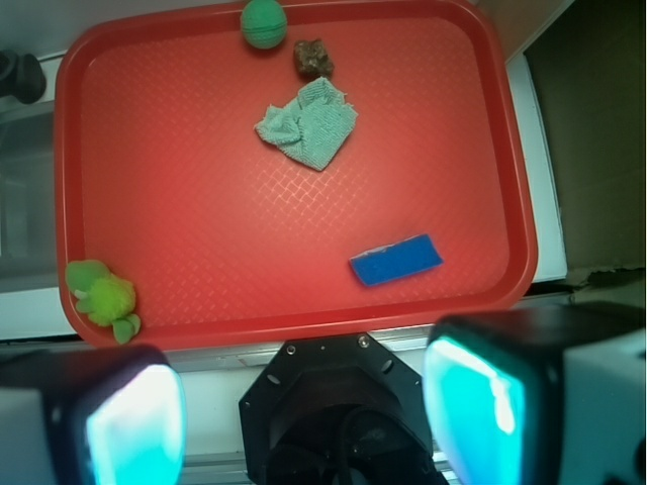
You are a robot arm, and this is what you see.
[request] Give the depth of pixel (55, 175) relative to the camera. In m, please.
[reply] 0.267
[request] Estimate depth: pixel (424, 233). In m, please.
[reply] 0.266
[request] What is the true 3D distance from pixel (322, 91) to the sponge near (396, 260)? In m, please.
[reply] 0.152
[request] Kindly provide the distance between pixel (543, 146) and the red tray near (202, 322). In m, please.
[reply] 0.354
